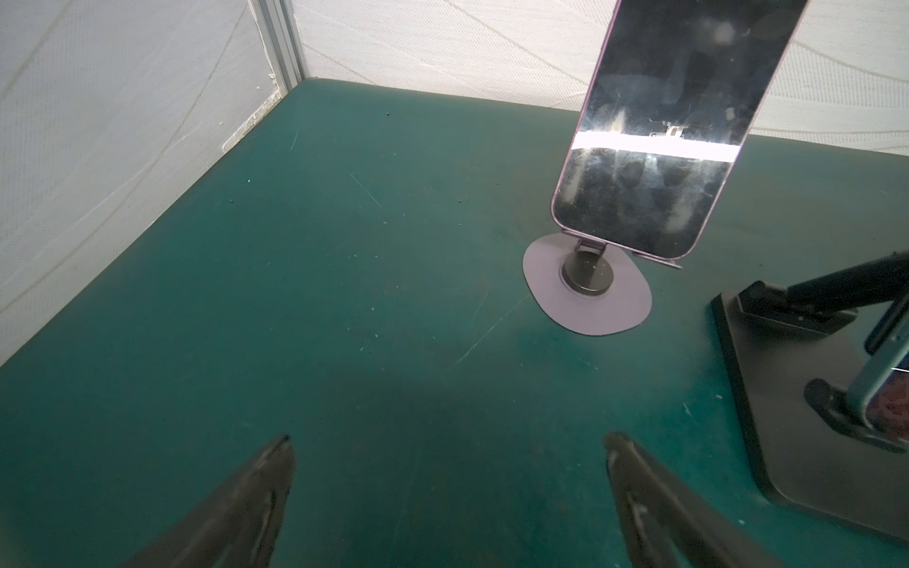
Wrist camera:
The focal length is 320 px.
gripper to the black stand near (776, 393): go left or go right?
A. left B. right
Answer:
B
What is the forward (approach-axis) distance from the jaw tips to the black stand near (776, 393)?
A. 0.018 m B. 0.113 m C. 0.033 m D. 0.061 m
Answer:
D
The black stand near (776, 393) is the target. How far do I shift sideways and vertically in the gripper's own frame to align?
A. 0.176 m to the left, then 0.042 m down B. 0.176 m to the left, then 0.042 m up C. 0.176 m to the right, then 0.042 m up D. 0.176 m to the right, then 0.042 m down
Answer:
D
